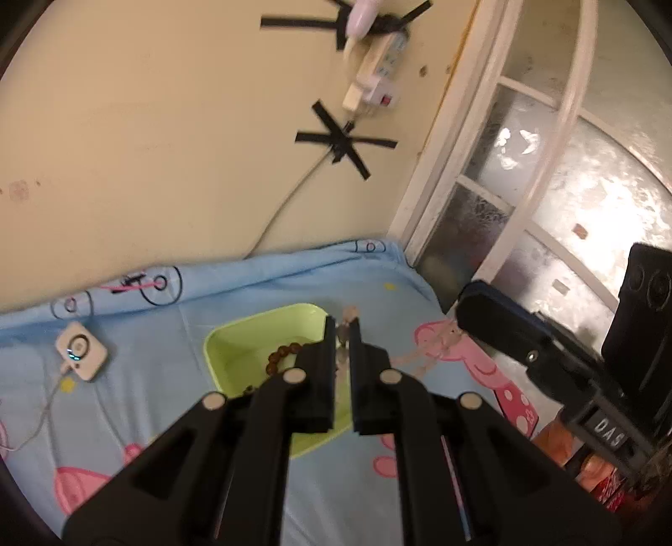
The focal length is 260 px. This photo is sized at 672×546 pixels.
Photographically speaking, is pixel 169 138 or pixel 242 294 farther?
pixel 242 294

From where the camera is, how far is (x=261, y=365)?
11.93 inches

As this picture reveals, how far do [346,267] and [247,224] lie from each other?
0.714 ft

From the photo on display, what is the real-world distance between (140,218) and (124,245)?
49 mm

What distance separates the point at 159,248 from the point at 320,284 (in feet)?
0.941

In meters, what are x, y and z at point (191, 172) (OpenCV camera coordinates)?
(-0.193, -0.123, 0.283)

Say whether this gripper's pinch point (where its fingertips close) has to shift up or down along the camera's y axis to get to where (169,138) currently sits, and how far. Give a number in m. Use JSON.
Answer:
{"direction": "up", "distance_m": 0.188}

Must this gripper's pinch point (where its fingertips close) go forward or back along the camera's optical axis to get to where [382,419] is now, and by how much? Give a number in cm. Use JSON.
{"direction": "back", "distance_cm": 6.5}

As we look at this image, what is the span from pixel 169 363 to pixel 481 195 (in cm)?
67.2

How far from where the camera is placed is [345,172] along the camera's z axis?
0.456 metres

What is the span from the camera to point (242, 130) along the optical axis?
0.957ft

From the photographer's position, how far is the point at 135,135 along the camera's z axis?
201mm

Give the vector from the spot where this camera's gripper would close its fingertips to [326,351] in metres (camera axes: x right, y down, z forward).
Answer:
(-0.005, -0.003, -0.036)

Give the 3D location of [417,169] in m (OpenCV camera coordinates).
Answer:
(0.188, -0.234, 0.574)

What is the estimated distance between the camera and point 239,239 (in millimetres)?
399

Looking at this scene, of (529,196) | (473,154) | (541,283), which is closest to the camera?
(529,196)

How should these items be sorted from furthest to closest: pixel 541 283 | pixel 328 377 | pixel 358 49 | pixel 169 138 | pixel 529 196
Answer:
pixel 541 283 > pixel 529 196 > pixel 358 49 > pixel 169 138 > pixel 328 377

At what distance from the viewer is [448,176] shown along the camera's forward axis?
560mm

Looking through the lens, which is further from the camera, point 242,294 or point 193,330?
point 242,294

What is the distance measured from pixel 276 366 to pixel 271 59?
396 millimetres

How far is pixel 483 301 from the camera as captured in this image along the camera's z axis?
9.2cm

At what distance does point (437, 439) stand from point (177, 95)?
35.6 centimetres

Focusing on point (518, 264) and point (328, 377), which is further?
point (518, 264)

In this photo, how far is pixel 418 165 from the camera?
0.568m

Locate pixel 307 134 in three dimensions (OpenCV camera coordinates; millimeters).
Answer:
(-49, -201, 356)

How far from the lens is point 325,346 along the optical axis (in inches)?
3.86

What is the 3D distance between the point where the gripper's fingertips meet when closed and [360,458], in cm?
22.6
